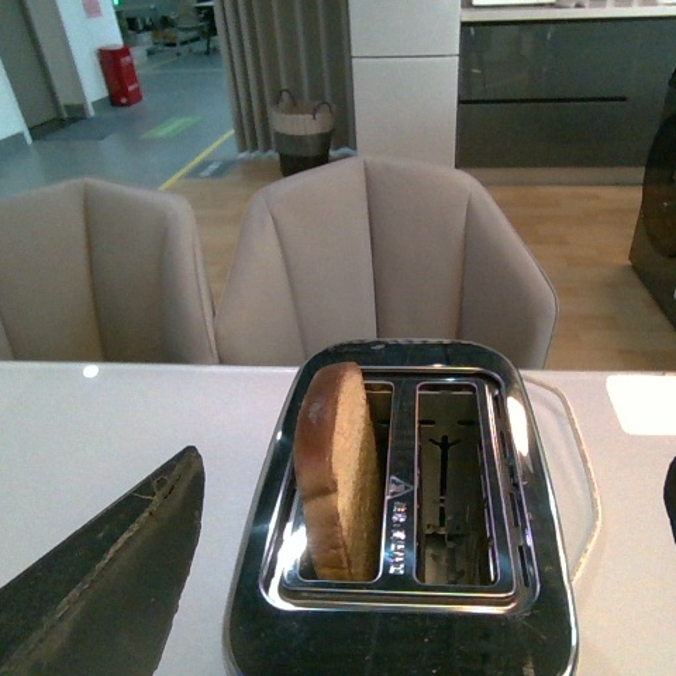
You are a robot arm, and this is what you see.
**Question:** What's the distance from the claw tips to the toaster at [403, 634], in m? Leave out the unit.
**Answer:** 0.148

**Question:** to point at the bread at [334, 472] how must the gripper move in left right and up down
Use m. Leave out the unit. Positive means right and down.
**Answer:** -0.032, +0.106

**Question:** What's the along-axis gap between the gripper tips and the bread at [334, 472], in m? Leave out the unit.
**Answer:** 0.113

